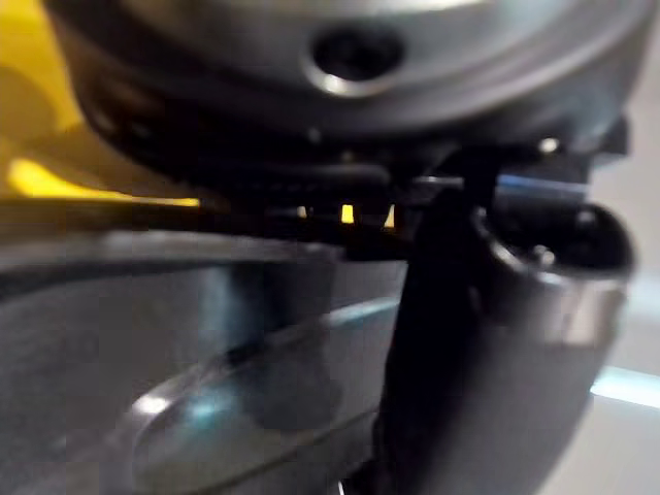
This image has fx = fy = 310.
<question>Determine whether the surface at (99,395) is located at a distance greater than 1.1 inches from the camera.</question>
<answer>Yes.</answer>
<question>How much is the distance from the surface at (99,395) to the surface at (20,463) (inches)? Round it. Reply in plain English.</question>
<answer>The estimated distance from the surface at (20,463) to the surface at (99,395) is 1 inch.</answer>
<question>Kindly provide the distance between the surface at (459,407) and the surface at (306,406). I need it in inches. Round it. Reply in plain English.</question>
<answer>The estimated distance from the surface at (306,406) to the surface at (459,407) is 2 inches.</answer>
<question>Tell me the distance from the viewpoint to the surface at (306,406). I need it in inches. Round it. Reply in plain English.</question>
<answer>From the viewpoint of this photo, the surface at (306,406) is 4 inches away.</answer>
<question>The surface at (323,471) — depth (inches)? Round it. Reply in plain English.</question>
<answer>Looking through the camera, the surface at (323,471) is about 5 inches away.</answer>
<question>Quick check: how far is the surface at (130,459) from the surface at (323,471) (inches)? Round it. Reply in plain English.</question>
<answer>As the crow flies, the surface at (130,459) to the surface at (323,471) is 3 inches.</answer>
<question>So is the surface at (130,459) further from the camera than 1.3 inches, would you say?</question>
<answer>Yes.</answer>
<question>what depth is the surface at (205,339) at
I need it in inches. Round it. Reply in plain English.</question>
<answer>The surface at (205,339) has a depth from the camera of 3 inches.</answer>
